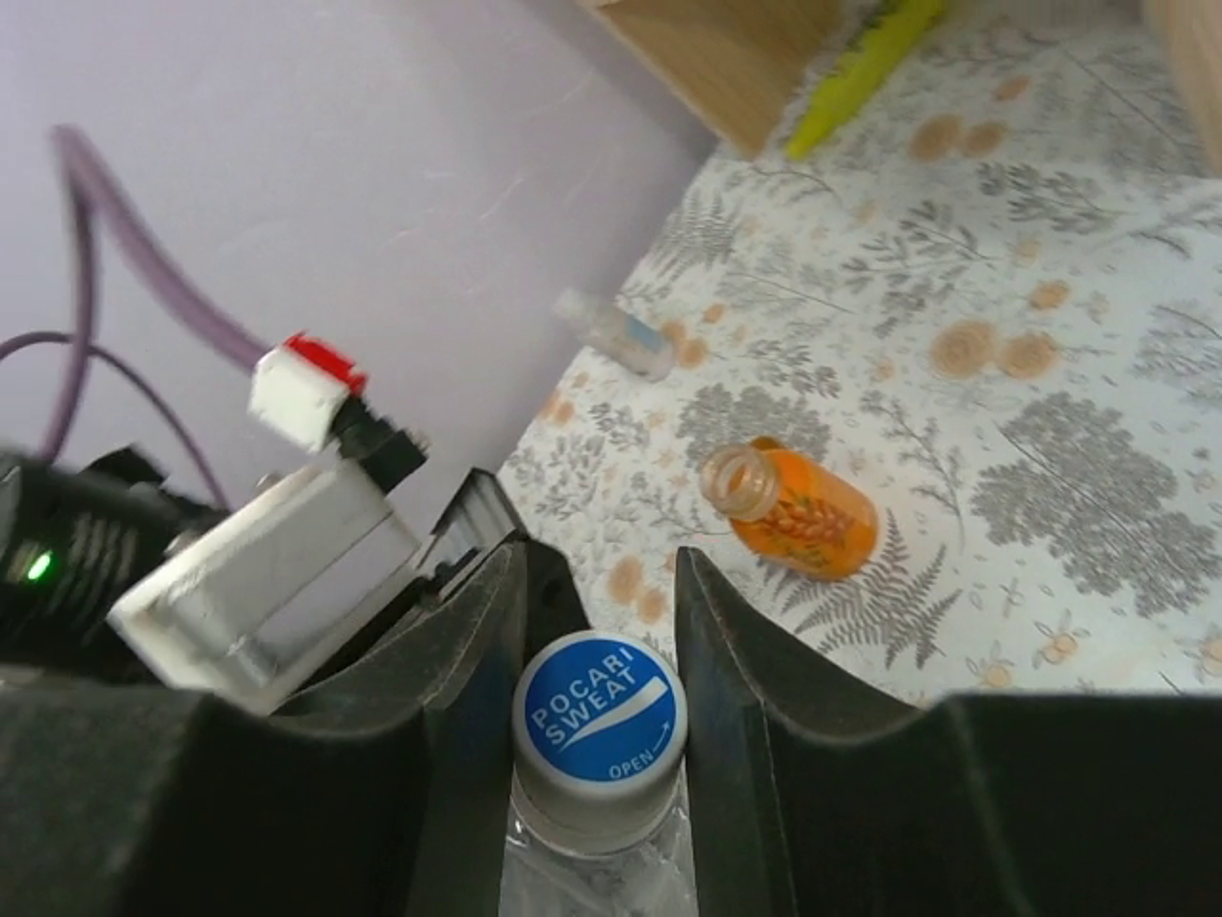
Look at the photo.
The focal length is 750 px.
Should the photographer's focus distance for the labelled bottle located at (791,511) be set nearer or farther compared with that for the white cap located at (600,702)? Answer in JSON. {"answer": "farther"}
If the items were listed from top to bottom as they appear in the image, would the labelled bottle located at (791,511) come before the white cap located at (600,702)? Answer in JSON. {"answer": "yes"}
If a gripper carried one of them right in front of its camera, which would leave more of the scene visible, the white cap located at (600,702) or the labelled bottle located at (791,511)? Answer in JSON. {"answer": "the white cap"}
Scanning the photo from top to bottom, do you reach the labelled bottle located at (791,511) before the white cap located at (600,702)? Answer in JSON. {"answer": "yes"}
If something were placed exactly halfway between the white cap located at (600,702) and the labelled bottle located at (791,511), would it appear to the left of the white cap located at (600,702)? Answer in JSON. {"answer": "no"}
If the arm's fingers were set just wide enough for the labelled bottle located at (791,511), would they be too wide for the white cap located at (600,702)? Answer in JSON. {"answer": "yes"}
